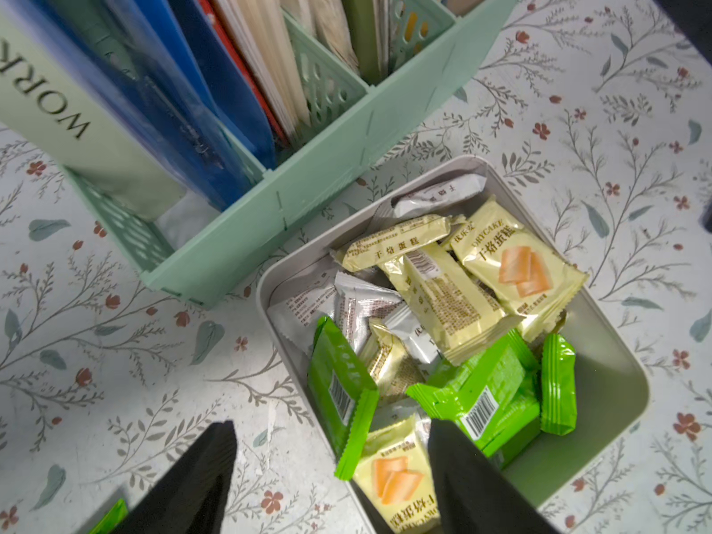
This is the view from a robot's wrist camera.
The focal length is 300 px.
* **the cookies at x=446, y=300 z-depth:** 18 cm
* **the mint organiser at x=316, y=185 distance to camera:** 21 cm
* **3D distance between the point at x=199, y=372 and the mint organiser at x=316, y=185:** 15 cm
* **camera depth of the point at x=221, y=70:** 15 cm
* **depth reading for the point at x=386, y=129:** 23 cm
